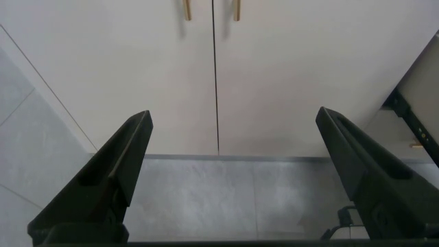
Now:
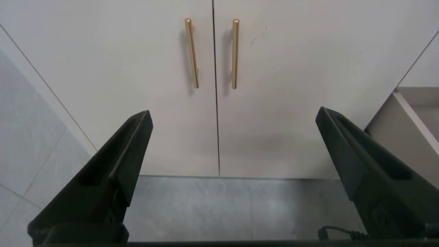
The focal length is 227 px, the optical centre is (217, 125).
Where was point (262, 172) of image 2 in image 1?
[268, 149]
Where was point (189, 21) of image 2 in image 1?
out of view
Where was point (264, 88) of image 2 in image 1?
[274, 25]
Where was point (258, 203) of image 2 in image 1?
[263, 187]
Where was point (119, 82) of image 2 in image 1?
[90, 15]
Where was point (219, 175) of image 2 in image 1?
[218, 153]
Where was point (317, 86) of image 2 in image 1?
[341, 21]
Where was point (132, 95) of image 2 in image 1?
[108, 37]
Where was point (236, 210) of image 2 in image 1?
[238, 194]
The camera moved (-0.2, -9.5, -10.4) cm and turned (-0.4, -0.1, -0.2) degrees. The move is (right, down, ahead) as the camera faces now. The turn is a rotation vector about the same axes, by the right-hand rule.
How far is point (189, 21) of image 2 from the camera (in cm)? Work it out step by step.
In image 1: out of view, so can't triangulate
Estimated depth ~ 35.2 cm
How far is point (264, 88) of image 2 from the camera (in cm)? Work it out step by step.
In image 1: (274, 25)
Lens distortion: small
With the camera's turn undone = (274, 25) rotated by (0.4, 0.1, 0.2) degrees = (275, 23)
Shift in y = 23 - 88 = -65 px
Pixels from centre = 23 - 125 = -102 px
Depth = (focal length * move down - pixels from centre * move ahead) / shift = (227 * (-9.5) - (-102) * (-10.4)) / (-65) = (-2156.5 - 1060.8) / (-65) = -3217.3 / (-65) = 49.5 cm
